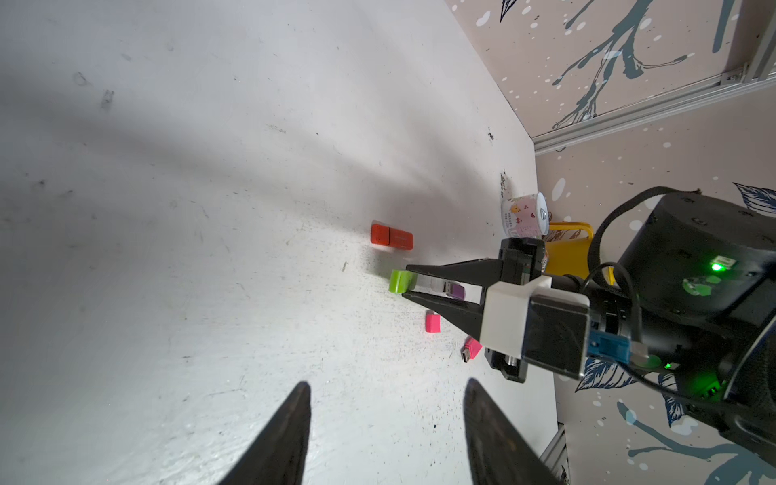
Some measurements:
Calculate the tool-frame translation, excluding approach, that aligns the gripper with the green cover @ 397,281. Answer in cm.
1.0 cm right, 5.0 cm down.
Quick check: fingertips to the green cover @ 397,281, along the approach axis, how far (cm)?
About 13.2 cm.
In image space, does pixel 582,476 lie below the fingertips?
Yes.
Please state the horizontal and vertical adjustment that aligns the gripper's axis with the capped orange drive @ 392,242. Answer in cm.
0.6 cm right, 3.2 cm down.
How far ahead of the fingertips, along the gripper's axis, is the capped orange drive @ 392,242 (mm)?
About 165 mm.
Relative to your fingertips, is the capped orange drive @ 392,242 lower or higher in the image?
Higher.
